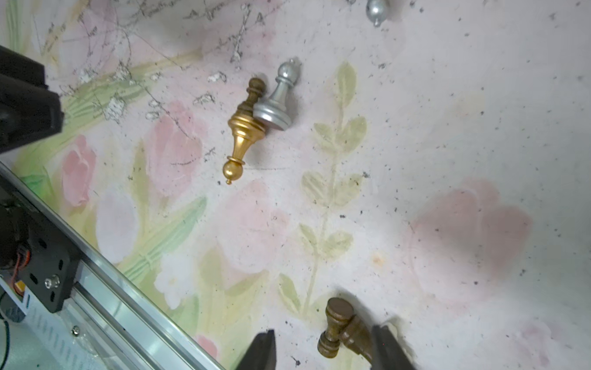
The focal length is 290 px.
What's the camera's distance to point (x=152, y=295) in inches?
10.6 inches
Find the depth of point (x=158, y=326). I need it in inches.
10.5 inches
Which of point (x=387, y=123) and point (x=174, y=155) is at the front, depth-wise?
point (x=387, y=123)
